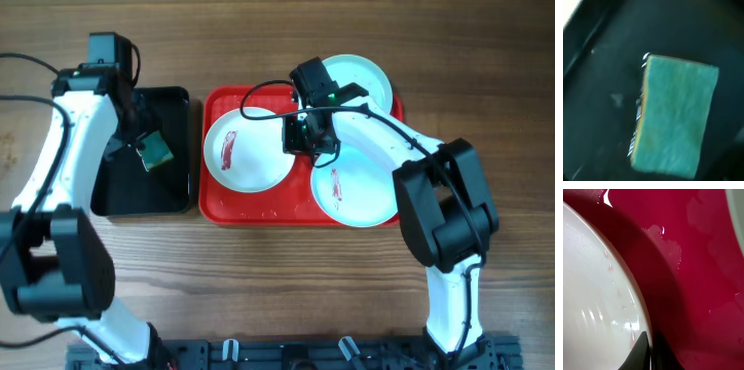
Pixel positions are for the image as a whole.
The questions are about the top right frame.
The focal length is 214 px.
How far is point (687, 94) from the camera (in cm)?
15.8
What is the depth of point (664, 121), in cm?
16.3
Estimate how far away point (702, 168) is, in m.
0.20
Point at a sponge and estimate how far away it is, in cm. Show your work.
Location: (675, 117)
Endpoints: (662, 173), (683, 59)
Span in pixels = sqrt((683 - 662)^2 + (173 - 59)^2) = 116 px
Real span: about 9.0 cm
Distance from the camera = focal length * real span / span in pixels = 214 * 9.0 / 116 = 16.6 cm
